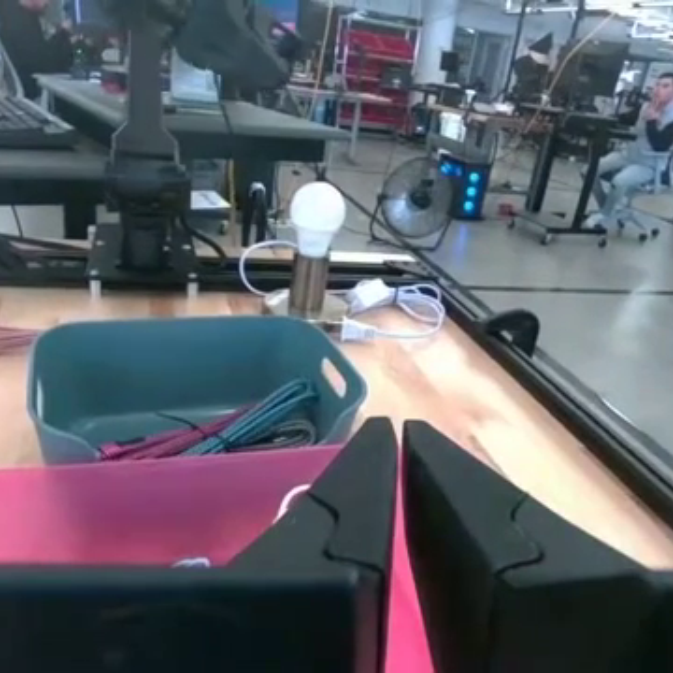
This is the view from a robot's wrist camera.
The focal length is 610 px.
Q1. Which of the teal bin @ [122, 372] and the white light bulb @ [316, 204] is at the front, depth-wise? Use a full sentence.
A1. Comparing how far the teal bin @ [122, 372] and the white light bulb @ [316, 204] are from the camera, the nearer is the teal bin.

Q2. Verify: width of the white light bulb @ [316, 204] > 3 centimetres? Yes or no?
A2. Yes.

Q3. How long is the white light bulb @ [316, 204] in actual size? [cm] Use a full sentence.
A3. In real life, the white light bulb @ [316, 204] is about 7.6 centimetres long.

